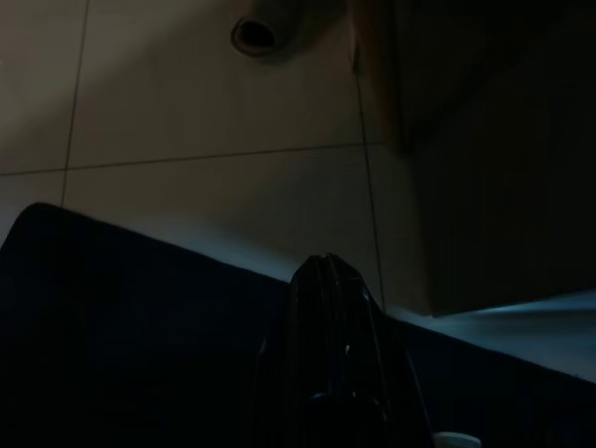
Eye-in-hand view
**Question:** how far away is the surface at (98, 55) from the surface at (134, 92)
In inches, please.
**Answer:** 4.9

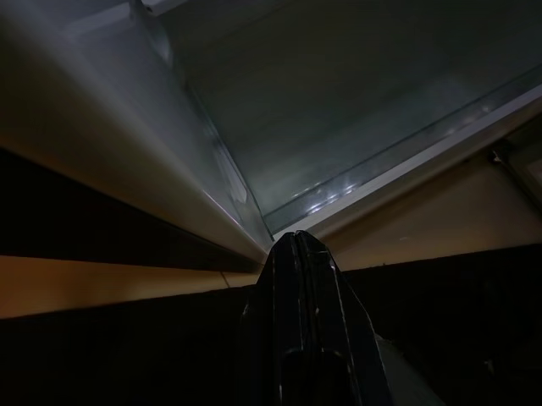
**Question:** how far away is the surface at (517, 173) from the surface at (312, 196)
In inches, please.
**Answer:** 17.7

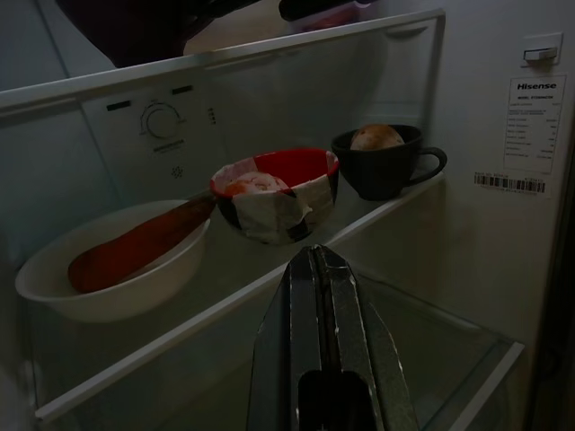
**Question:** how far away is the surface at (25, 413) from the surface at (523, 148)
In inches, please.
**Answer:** 18.1

